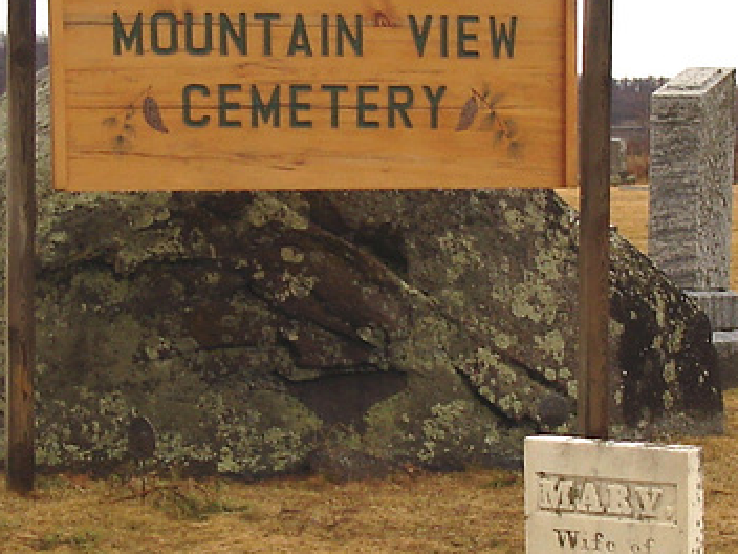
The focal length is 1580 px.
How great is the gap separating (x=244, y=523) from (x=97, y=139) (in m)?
1.78

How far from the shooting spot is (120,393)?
24.1 ft

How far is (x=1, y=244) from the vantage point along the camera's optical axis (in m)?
7.80

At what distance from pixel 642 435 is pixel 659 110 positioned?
3.57 m

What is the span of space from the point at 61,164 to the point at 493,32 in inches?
79.4

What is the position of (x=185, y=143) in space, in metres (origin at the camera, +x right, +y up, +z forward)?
(-0.80, 0.58, 6.93)

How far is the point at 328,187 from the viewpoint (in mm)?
6974

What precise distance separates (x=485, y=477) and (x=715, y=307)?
3.98 m

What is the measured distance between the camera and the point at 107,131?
688 centimetres

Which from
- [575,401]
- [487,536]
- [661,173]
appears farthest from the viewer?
[661,173]

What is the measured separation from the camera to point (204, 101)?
6.93m

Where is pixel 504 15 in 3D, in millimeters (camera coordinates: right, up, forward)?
(609, 1177, 7164)

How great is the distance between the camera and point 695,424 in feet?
28.4

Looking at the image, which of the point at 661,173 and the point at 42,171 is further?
the point at 661,173

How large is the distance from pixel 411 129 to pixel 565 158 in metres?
0.72

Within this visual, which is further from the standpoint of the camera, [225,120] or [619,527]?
[225,120]

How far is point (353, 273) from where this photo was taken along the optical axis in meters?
7.72

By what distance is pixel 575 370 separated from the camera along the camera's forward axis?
8.07 meters

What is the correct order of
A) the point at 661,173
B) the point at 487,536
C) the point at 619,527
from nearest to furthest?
the point at 619,527, the point at 487,536, the point at 661,173

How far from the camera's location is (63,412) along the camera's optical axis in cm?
729

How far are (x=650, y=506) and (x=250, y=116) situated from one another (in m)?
3.80

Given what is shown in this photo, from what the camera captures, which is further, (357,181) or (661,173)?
(661,173)

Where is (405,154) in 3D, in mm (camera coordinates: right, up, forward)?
(163, 546, 7058)
